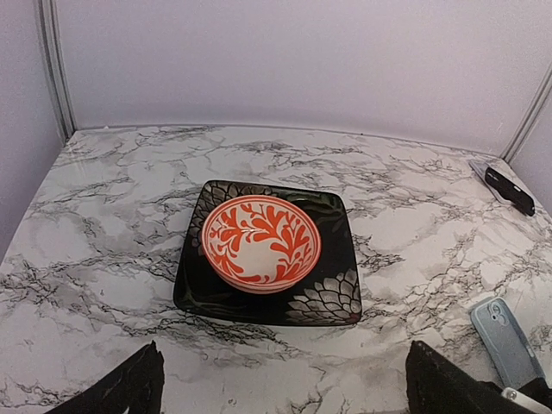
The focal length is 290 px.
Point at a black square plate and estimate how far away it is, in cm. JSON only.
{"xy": [324, 297], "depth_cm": 30.1}
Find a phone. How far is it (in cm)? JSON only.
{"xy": [497, 327], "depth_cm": 30.0}
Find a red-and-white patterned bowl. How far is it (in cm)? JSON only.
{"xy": [261, 241], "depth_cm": 32.4}
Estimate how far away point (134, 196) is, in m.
0.377
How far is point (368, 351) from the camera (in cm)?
27.3
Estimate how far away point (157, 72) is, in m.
0.467
